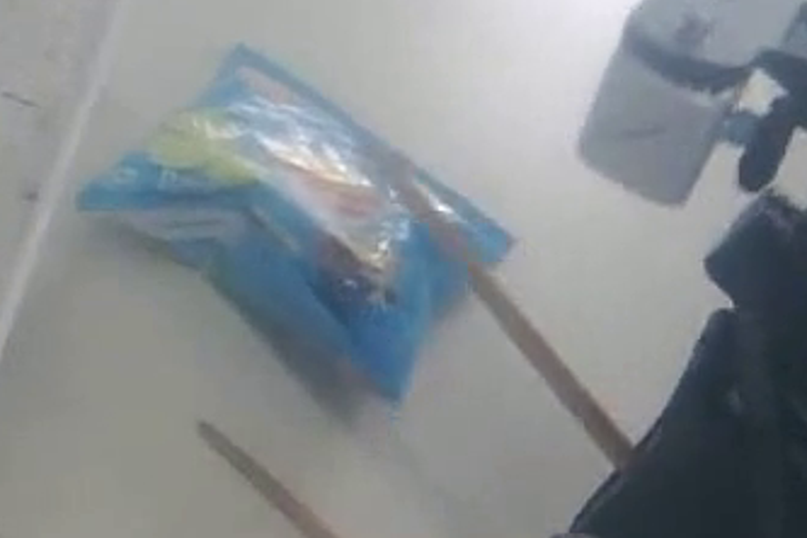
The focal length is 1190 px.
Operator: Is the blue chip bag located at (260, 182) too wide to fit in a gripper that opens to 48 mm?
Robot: yep
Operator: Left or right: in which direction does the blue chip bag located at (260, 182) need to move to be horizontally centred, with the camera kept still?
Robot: right
